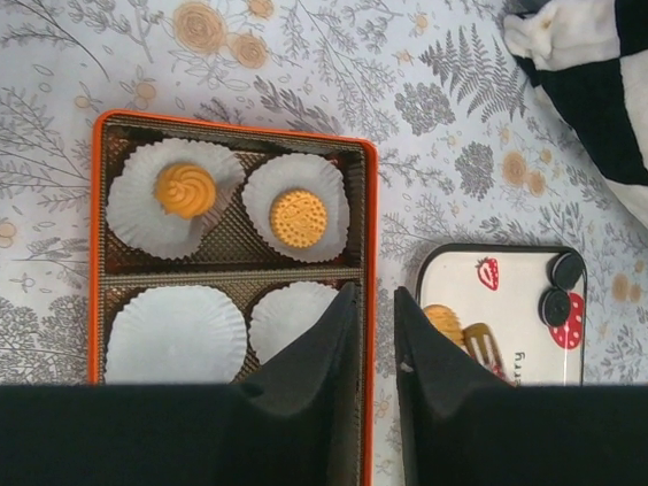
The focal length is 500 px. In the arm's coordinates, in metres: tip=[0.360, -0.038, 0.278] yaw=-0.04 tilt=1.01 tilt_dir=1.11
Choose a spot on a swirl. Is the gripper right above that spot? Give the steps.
Swirl: at (184, 182)
Spot straight below the gripper: (190, 257)
Offset right in the image ~ -0.006 m
Offset up in the image ~ 0.054 m
Image right, in the arm's axes = (cos(yaw), sin(yaw)) = (cos(-0.04), sin(-0.04)) = (0.999, -0.040)
Image up, in the arm's axes = (-sin(yaw), cos(yaw)) = (0.040, 0.999)
Move = offset right * image right + offset up * image up = -0.006 * (0.999, -0.040) + 0.054 * (0.040, 0.999) = (-0.004, 0.054) m
Target = tip + move = (0.360, -0.038) + (-0.004, 0.054) = (0.356, 0.016) m
Distance to move = sqrt((-0.004)**2 + 0.054**2) = 0.054 m
Lined up (within 0.02 m)? 0.054 >= 0.02, so no
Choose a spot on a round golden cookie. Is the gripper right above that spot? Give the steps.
Round golden cookie: at (299, 214)
Spot straight below the gripper: (190, 257)
Offset right in the image ~ 0.085 m
Offset up in the image ~ 0.033 m
Image right, in the arm's axes = (cos(yaw), sin(yaw)) = (cos(-0.04), sin(-0.04)) = (0.999, -0.040)
Image up, in the arm's axes = (-sin(yaw), cos(yaw)) = (0.040, 0.999)
Move = offset right * image right + offset up * image up = 0.085 * (0.999, -0.040) + 0.033 * (0.040, 0.999) = (0.086, 0.030) m
Target = tip + move = (0.360, -0.038) + (0.086, 0.030) = (0.446, -0.008) m
Distance to move = sqrt(0.086**2 + 0.030**2) = 0.091 m
Lined up (within 0.02 m)? 0.091 >= 0.02, so no
